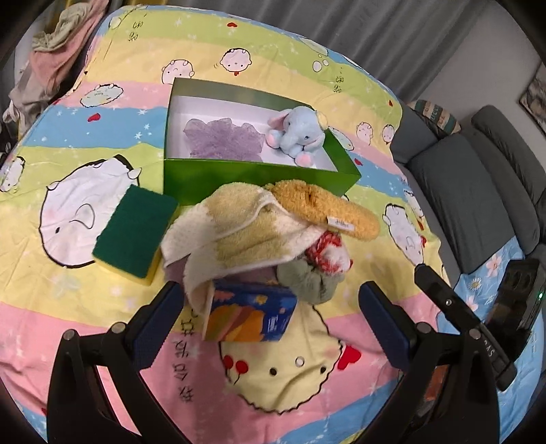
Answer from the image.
- What's the distance from my viewpoint to the surface at (238, 254)? (in centimeters)
= 16.3
- How far back from the lens is the surface at (446, 167)? (in centimeters)
= 63.0
- Tell me the distance between the camera and the surface at (152, 333). (in centimeters)
= 6.9
- At what distance from the camera does the surface at (392, 112) appear? (in centimeters)
= 57.7
- From where this photo was taken, how far away is the surface at (400, 173)? (in centimeters)
= 60.8
- What depth does the camera see the surface at (277, 95) at? (in centimeters)
= 33.2
